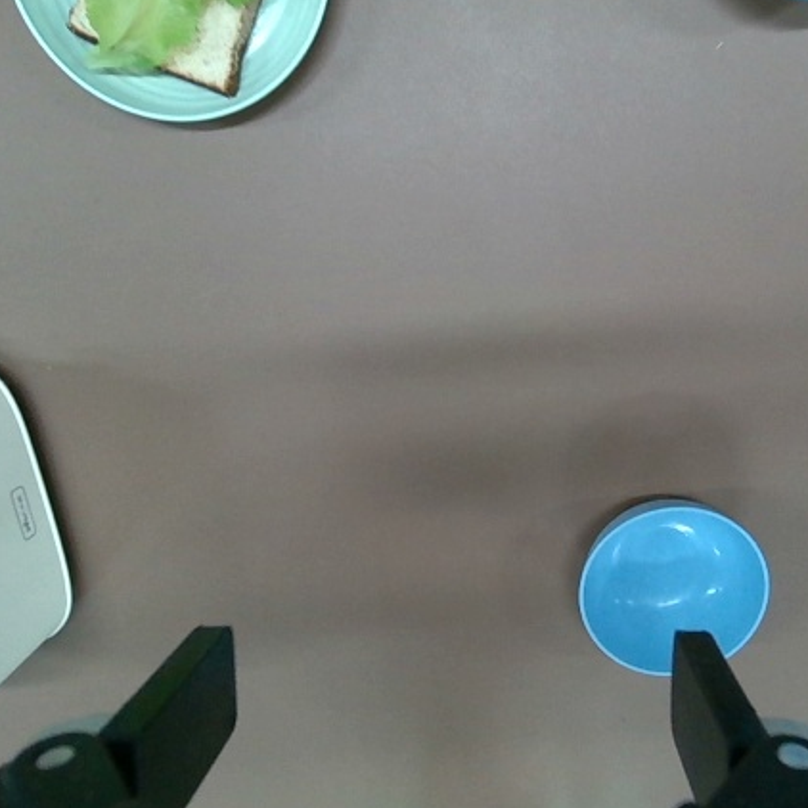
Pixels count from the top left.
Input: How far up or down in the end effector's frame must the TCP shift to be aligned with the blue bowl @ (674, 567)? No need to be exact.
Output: down 125 mm
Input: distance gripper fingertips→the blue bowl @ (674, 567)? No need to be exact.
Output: 433 mm
